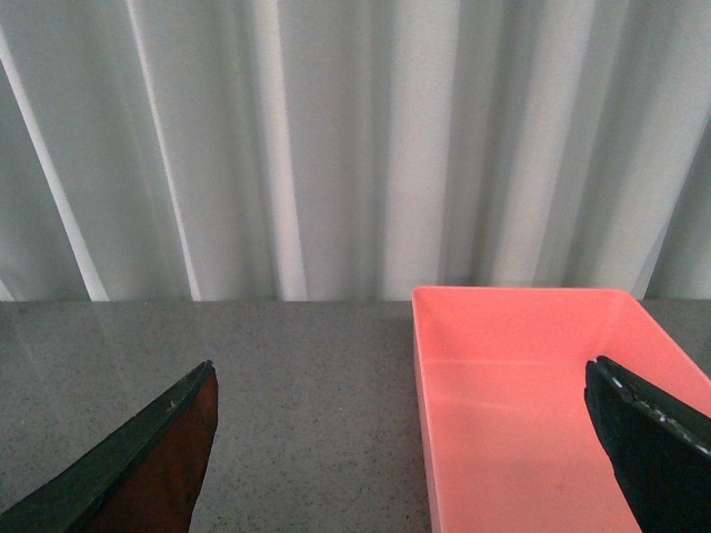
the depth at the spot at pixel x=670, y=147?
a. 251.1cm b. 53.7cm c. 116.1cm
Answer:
b. 53.7cm
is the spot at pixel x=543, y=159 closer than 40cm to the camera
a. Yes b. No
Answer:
b. No
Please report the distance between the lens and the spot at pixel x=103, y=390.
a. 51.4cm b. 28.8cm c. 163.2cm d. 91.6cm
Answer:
a. 51.4cm
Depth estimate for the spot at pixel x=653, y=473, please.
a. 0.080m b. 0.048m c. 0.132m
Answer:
a. 0.080m
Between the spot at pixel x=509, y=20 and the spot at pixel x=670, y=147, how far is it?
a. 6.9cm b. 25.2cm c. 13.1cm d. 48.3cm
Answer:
b. 25.2cm
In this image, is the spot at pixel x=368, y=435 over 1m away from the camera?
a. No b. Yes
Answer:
a. No
